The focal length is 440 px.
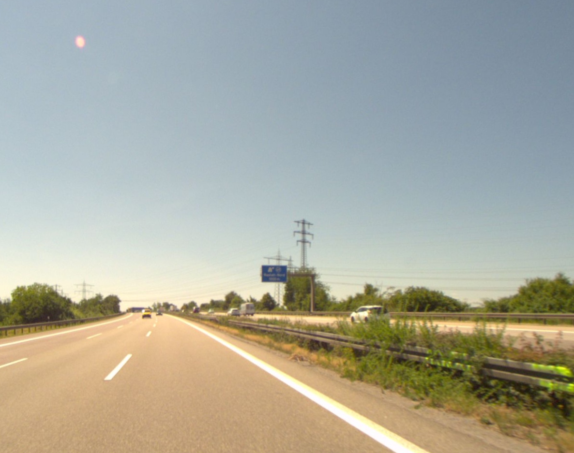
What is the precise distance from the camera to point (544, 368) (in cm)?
659

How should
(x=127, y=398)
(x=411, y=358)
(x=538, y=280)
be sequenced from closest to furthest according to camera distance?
(x=127, y=398), (x=411, y=358), (x=538, y=280)

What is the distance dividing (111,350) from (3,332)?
22866mm

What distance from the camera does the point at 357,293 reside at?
216 ft

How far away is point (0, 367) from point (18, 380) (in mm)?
3395

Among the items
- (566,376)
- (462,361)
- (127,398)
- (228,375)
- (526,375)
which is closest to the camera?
(566,376)

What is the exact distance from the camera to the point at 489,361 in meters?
7.62

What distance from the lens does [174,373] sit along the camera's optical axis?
1061 centimetres

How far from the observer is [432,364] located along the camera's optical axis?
885cm

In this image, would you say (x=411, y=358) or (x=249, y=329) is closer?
(x=411, y=358)

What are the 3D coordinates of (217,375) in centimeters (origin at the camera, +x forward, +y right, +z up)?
(1026, -169, -359)

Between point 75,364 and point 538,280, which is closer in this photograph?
point 75,364

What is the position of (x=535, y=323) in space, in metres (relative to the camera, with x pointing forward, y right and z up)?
(32.15, 14.93, -6.50)

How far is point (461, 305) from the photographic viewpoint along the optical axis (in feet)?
172

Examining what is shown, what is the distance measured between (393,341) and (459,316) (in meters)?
36.7

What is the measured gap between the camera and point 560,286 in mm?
37328

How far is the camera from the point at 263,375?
10293 millimetres

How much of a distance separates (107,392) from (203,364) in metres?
4.43

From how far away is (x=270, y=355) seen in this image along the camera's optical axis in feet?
48.1

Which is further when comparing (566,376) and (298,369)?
(298,369)

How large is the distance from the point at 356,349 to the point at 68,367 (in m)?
8.34

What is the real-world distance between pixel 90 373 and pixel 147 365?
206 cm

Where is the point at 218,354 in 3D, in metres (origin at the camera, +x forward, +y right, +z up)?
(15.15, -2.45, -4.48)
